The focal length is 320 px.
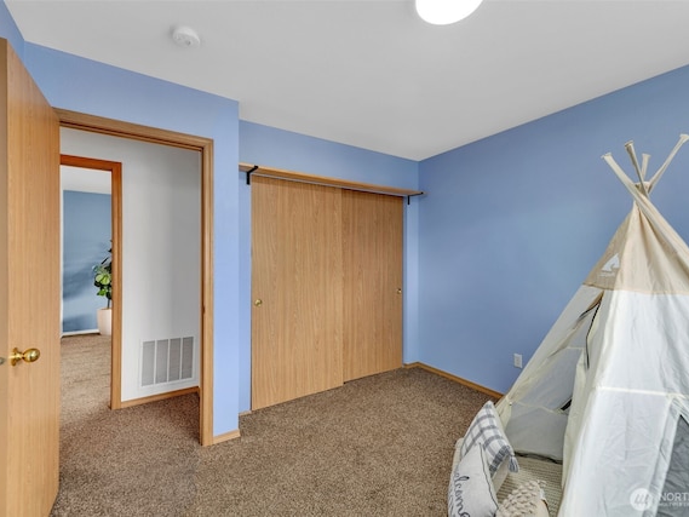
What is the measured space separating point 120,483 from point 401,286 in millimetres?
2868

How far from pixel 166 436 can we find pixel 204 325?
0.90 meters

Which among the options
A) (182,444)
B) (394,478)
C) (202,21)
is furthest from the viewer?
(182,444)

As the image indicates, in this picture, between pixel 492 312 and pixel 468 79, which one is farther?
pixel 492 312

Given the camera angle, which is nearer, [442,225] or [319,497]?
[319,497]

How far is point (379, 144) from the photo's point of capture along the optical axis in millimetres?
3264

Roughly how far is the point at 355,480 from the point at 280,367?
49.9 inches

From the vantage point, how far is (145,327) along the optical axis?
9.75 ft

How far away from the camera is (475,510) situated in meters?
1.11

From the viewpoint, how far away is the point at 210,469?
2.00 metres

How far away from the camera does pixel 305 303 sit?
3.08 meters

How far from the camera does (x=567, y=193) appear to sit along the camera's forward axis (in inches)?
96.6

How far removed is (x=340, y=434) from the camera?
93.3 inches

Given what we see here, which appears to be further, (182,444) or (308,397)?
(308,397)

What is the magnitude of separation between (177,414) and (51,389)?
125 centimetres

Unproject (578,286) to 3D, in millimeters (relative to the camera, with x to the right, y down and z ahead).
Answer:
(1764, 209, 2388)

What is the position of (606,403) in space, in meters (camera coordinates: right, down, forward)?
(0.98, 0.54, 1.19)

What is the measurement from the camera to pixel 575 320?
1.68 meters

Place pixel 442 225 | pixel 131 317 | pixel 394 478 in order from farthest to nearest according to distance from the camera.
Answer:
pixel 442 225, pixel 131 317, pixel 394 478

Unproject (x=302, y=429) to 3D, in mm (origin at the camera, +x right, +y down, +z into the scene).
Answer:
(-315, 1285, 2450)

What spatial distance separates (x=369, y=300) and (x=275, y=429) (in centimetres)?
158

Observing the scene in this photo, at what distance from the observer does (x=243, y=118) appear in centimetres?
268

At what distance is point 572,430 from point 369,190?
264 cm
